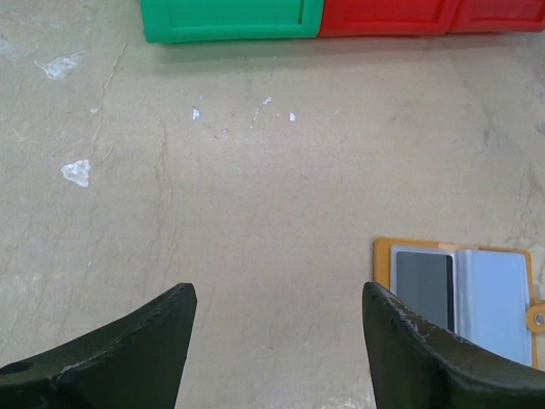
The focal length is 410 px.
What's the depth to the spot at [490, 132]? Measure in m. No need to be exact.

0.36 m

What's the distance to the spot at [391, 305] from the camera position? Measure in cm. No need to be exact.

11 cm

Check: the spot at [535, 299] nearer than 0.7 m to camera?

Yes

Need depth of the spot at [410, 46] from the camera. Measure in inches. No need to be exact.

14 in

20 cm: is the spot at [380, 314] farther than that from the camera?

No

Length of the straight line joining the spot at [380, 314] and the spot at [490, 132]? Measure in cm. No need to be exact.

32 cm

